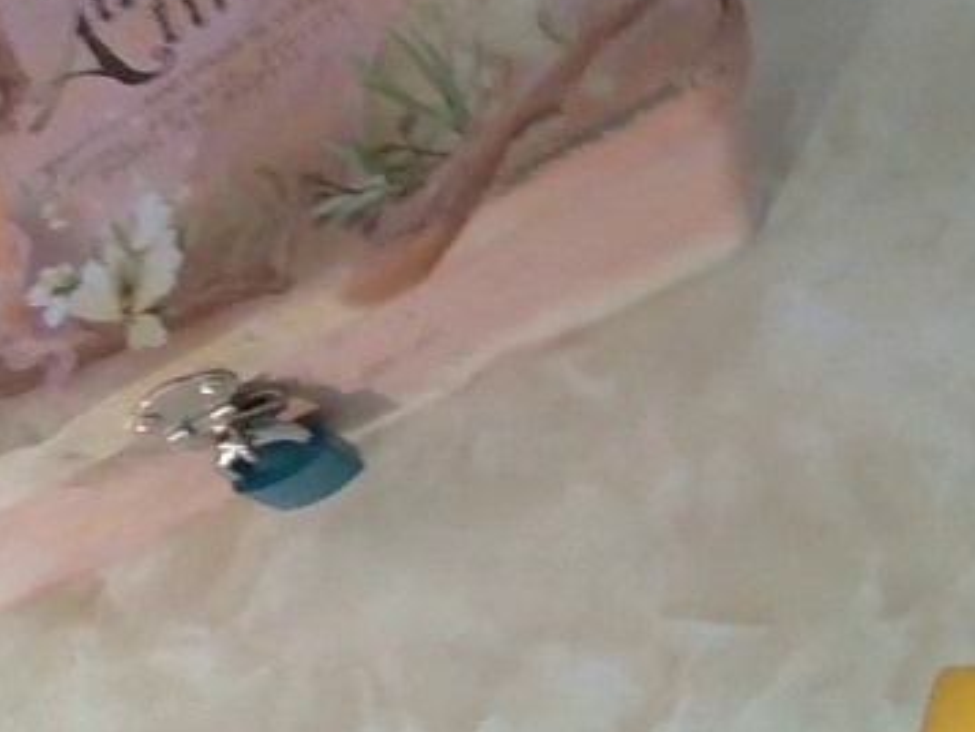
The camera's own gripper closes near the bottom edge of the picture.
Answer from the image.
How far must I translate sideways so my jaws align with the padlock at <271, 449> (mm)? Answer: 25 millimeters left.
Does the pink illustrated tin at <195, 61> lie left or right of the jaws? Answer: Left.
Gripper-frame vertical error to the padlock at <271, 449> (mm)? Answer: 55 millimeters down.
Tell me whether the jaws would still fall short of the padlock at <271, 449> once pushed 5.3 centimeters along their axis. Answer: Yes.
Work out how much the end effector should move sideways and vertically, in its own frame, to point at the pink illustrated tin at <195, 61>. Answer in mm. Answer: 39 millimeters left, 24 millimeters up.
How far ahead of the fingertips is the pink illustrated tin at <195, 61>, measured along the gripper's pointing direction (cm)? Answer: 15.1 centimeters.
